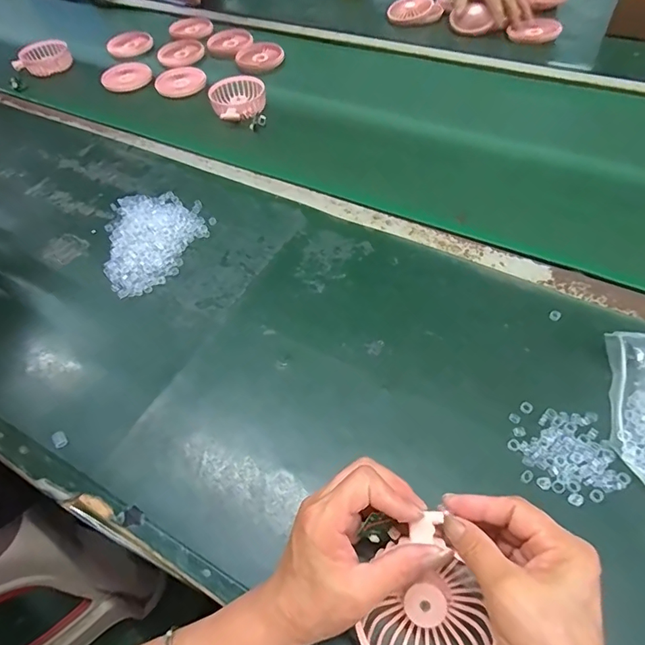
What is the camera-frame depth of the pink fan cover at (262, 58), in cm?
82.4
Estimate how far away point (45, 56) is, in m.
0.826
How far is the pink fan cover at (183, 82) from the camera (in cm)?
78.2
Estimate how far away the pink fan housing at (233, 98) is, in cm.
72.3
